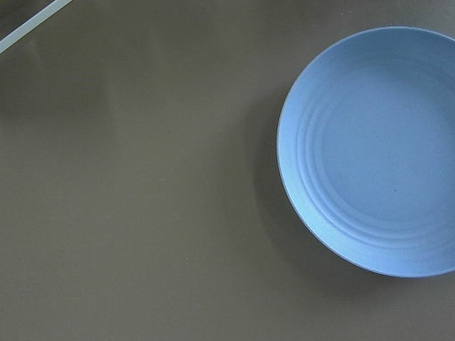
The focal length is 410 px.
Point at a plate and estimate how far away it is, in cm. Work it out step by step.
Position in the image: (393, 154)
Edge pixels: (390, 26), (390, 275)
Apparent size = 275 - 26 = 249 px
Physical size ≈ 22.4 cm
Depth = focal length · physical size / apparent size = 410 · 22.4 / 249 = 36.9 cm
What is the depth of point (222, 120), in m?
0.403
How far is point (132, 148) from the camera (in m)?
0.401
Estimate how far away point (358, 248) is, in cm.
36.7
